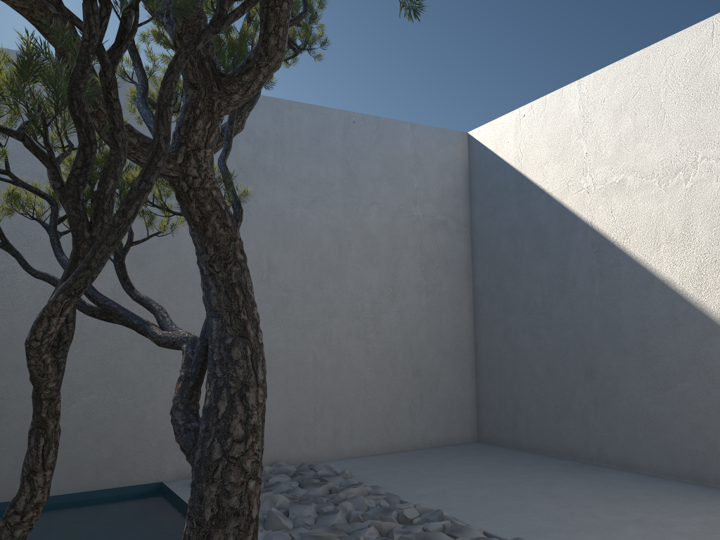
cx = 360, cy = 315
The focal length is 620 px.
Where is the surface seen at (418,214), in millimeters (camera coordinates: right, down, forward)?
(492, -857, 5275)

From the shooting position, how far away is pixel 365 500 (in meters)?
3.35

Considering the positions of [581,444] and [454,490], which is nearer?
[454,490]

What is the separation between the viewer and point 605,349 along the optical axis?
430cm

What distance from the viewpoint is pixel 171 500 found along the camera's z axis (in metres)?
3.84

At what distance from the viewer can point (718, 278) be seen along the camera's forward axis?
11.9ft

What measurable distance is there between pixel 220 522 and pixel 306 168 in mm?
3832

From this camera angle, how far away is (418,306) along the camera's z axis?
17.1ft

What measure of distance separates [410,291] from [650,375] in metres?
1.97

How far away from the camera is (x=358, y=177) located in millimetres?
5008

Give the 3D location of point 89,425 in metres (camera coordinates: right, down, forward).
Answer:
(-1.72, 0.70, 3.95)

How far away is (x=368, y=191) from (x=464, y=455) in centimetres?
223

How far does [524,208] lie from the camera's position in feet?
16.3

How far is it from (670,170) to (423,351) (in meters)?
2.29

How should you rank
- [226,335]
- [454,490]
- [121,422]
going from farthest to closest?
[121,422] > [454,490] > [226,335]

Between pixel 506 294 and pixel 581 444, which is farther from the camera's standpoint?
pixel 506 294

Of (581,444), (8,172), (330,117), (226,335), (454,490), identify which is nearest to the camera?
(226,335)

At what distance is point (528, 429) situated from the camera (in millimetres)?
4933

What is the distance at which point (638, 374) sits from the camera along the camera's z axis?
4.07m

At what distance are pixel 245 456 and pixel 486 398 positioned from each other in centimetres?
426

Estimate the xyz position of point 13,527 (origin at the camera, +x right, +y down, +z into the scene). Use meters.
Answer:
(-0.63, 0.39, 1.13)

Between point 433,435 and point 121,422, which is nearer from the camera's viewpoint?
point 121,422

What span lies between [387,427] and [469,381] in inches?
36.2
